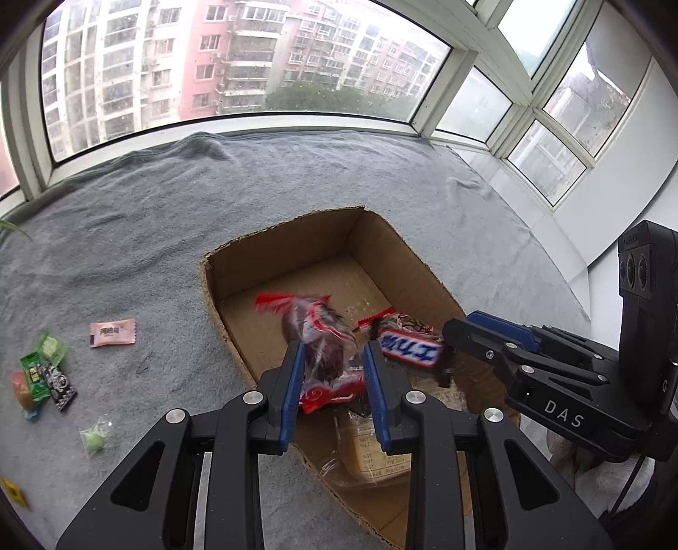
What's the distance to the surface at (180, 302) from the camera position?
200 millimeters.
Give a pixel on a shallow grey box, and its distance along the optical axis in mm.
I'd need a view that shows the shallow grey box, and this one doesn't.
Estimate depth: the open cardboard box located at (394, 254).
246 millimeters.
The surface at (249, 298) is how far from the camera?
220 millimeters.
